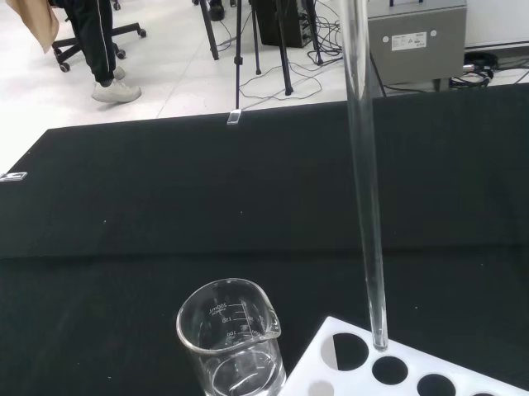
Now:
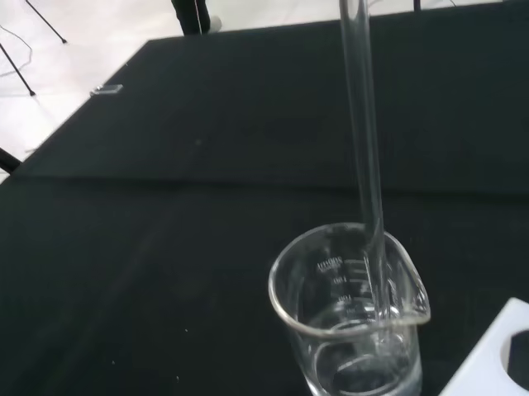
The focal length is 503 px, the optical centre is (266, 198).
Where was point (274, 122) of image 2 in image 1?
[169, 201]
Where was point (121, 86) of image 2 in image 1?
[26, 173]
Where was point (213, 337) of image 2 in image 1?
[133, 378]
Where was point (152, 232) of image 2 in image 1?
[71, 301]
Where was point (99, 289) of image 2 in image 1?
[29, 354]
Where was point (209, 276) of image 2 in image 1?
[125, 332]
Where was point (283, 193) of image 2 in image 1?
[181, 259]
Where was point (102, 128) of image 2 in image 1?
[12, 213]
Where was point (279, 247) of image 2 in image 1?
[181, 303]
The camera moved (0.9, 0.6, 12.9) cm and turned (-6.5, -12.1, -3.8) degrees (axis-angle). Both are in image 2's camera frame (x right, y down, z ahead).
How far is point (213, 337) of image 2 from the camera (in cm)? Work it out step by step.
Same point in image 1: (133, 378)
Lens distortion: small
Without the rotation = (133, 378) rotated by (6.5, 12.1, 3.8) degrees = (236, 306)
Shift in y = 306 - 337 = -31 px
Pixels from centre = 306 - 198 = 108 px
Depth = (focal length * move down - pixels from centre * move ahead) / shift = (503 * 0.6 - 108 * 12.9) / (-31) = (301.8 - 1393.2) / (-31) = -1091.4 / (-31) = 35.2 cm
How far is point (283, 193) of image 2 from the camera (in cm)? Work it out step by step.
Same point in image 1: (181, 259)
Lens distortion: small
Without the rotation = (181, 259) rotated by (6.5, 12.1, 3.8) degrees = (286, 199)
Shift in y = 199 - 193 = 6 px, too small to triangulate
Depth by eye ≈ 43.7 cm
